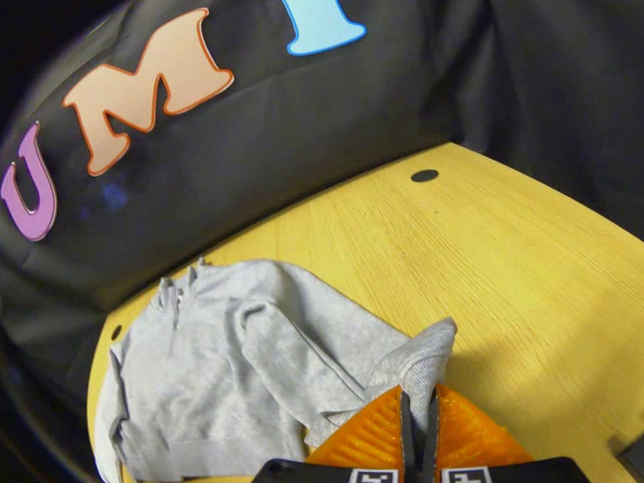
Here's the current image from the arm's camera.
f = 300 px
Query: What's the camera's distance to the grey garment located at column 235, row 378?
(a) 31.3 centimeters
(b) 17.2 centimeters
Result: a
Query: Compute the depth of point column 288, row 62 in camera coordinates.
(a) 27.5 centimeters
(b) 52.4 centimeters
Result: b
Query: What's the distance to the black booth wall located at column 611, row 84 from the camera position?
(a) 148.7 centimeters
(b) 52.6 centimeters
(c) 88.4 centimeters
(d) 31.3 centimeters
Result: d
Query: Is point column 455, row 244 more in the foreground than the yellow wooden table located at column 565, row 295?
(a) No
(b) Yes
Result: a
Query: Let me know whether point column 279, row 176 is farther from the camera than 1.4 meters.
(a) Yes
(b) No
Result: b
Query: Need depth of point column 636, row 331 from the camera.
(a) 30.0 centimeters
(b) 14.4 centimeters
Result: b
